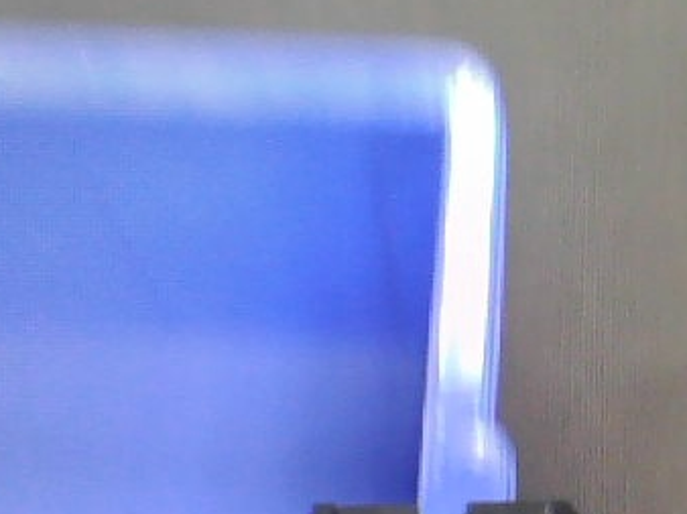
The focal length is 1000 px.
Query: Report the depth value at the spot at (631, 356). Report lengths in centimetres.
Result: Close to 46.1 cm.
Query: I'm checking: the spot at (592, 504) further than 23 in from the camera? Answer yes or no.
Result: No
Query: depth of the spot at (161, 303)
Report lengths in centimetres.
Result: The spot at (161, 303) sits about 45.2 cm away.
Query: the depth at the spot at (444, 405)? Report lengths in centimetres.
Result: The spot at (444, 405) sits about 24.9 cm away.
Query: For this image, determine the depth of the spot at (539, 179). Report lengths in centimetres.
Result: The spot at (539, 179) sits about 52.2 cm away.
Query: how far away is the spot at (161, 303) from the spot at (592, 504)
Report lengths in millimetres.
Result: Roughly 208 mm in a straight line.
